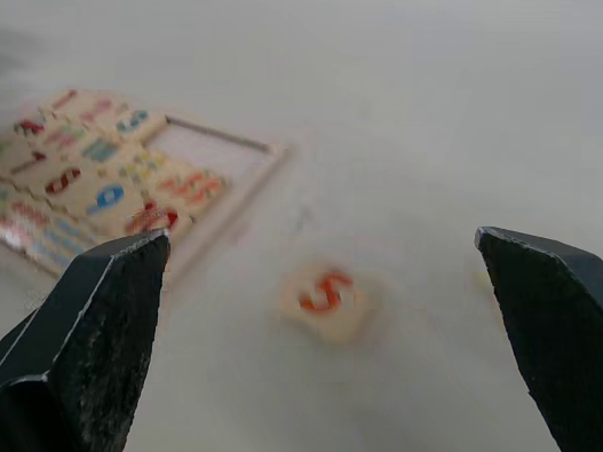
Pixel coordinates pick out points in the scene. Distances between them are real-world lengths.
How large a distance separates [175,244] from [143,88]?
154 mm

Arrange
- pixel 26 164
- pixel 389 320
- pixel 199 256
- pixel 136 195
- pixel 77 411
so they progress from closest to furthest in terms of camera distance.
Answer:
pixel 77 411 < pixel 389 320 < pixel 199 256 < pixel 136 195 < pixel 26 164

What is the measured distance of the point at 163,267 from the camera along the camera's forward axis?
97 millimetres

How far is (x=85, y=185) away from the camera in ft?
0.776

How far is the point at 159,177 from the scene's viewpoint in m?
0.233

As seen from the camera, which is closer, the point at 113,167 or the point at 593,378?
the point at 593,378

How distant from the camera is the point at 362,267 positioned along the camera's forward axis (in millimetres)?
183

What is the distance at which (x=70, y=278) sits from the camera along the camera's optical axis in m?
0.067

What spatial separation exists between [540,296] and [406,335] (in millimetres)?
84

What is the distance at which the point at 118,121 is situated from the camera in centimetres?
27.5

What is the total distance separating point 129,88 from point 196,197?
137 millimetres

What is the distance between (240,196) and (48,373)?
0.550ft

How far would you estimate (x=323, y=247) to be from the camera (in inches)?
7.57

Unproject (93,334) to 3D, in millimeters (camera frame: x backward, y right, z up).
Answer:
(-63, -31, -16)

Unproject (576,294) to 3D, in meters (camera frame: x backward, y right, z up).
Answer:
(-0.071, 0.043, -0.011)

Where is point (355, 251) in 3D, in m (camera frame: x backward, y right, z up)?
(-0.189, 0.022, -0.011)

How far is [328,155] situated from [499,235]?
5.65 inches

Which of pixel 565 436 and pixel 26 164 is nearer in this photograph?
pixel 565 436

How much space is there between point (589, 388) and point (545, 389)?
0.013 meters

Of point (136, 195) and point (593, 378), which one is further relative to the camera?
point (136, 195)

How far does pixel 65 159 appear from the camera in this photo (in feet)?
0.839

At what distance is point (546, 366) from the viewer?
3.17 inches

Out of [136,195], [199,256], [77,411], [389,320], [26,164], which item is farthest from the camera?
[26,164]
